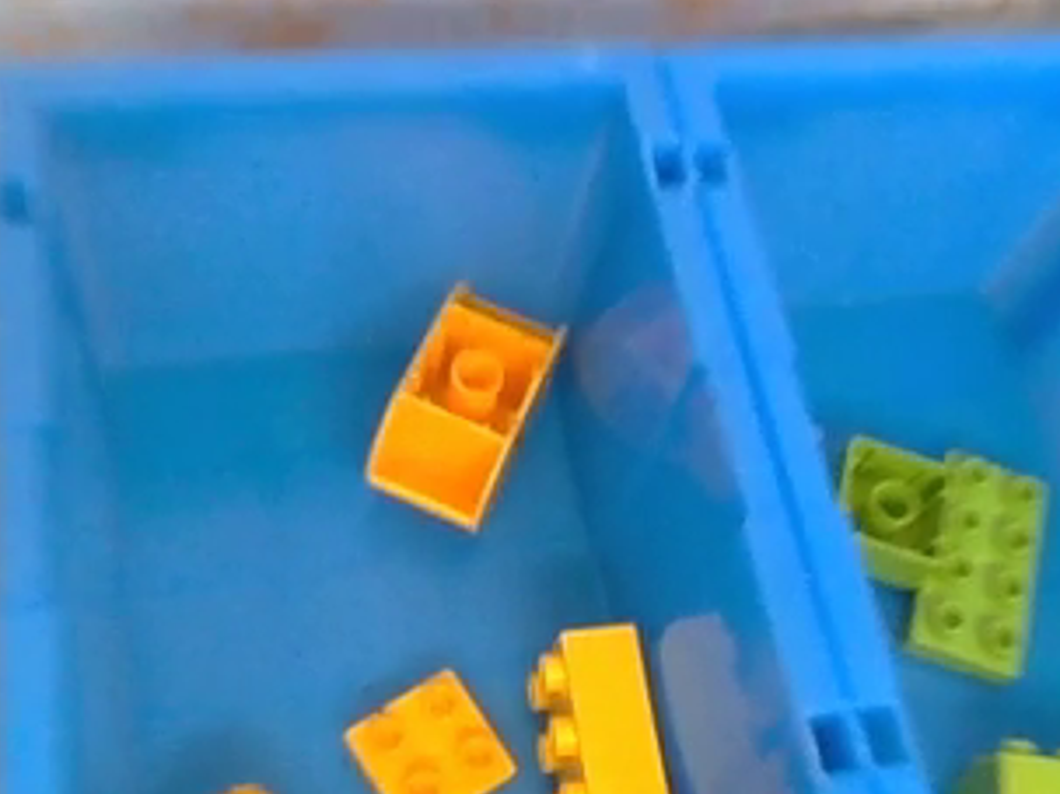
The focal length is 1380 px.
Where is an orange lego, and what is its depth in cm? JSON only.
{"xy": [474, 383], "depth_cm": 36.5}
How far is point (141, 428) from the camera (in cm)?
37.4
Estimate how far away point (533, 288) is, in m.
0.388
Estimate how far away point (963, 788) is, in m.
0.363
